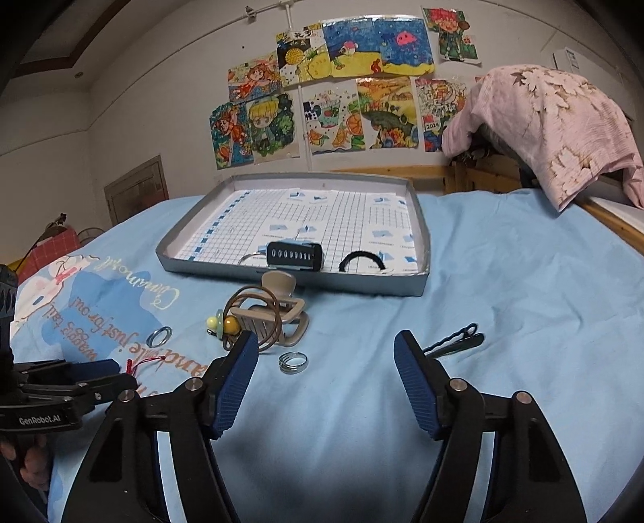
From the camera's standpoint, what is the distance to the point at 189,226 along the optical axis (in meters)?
0.361

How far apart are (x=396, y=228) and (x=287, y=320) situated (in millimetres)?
224

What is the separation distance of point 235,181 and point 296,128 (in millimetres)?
799

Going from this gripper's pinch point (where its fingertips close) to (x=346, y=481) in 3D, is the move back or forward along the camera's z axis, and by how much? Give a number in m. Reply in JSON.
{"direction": "back", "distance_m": 0.044}

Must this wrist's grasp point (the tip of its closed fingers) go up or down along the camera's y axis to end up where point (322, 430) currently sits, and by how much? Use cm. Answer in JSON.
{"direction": "down", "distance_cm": 5.2}

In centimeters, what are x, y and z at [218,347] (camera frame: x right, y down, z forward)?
(-8.9, 6.4, 18.8)

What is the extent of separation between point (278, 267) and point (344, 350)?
0.314 ft

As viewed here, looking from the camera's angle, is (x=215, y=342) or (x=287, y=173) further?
(x=287, y=173)

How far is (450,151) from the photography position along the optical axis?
829 millimetres

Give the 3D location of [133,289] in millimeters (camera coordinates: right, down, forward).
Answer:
(-260, 24, 265)

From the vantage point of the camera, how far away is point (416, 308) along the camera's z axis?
216 millimetres

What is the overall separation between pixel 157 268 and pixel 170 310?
109mm

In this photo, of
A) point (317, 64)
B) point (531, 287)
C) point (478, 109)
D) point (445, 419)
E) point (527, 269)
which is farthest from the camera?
point (317, 64)

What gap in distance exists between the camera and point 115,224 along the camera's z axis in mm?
1669

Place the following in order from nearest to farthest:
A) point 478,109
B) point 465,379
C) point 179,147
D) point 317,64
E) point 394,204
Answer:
1. point 465,379
2. point 394,204
3. point 478,109
4. point 317,64
5. point 179,147

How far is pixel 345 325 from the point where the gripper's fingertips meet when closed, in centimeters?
7.9

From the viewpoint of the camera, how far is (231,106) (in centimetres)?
105.8

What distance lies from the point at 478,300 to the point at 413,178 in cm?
99.9

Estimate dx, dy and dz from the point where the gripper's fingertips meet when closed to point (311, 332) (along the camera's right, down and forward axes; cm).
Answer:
(-1.2, 1.4, 7.2)

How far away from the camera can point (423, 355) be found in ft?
0.299

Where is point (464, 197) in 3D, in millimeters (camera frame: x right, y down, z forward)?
(253, -133, 382)

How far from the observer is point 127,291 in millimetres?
257

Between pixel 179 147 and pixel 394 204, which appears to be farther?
pixel 179 147

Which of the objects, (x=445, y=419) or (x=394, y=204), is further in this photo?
(x=394, y=204)

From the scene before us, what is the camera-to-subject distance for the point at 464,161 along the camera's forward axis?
81.6 centimetres

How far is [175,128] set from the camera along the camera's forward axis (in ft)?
3.831

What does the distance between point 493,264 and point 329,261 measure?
190 millimetres
